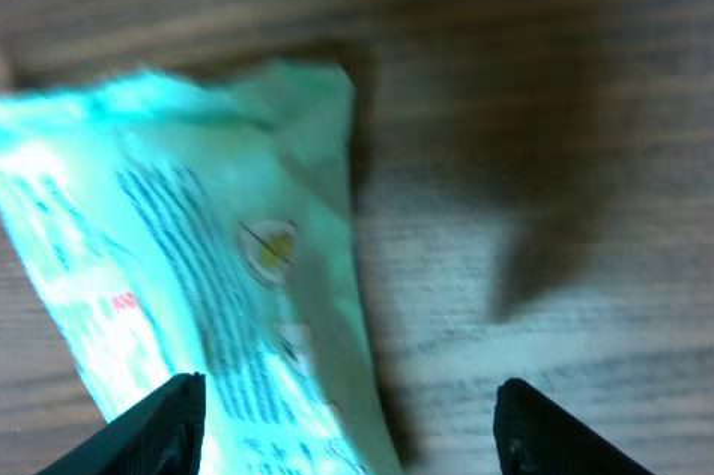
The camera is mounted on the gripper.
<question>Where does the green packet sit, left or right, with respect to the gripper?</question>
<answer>left</answer>
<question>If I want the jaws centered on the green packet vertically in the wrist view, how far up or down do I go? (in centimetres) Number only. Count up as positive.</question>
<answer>+4.5</answer>
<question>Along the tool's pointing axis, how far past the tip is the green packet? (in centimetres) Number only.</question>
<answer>1.4</answer>
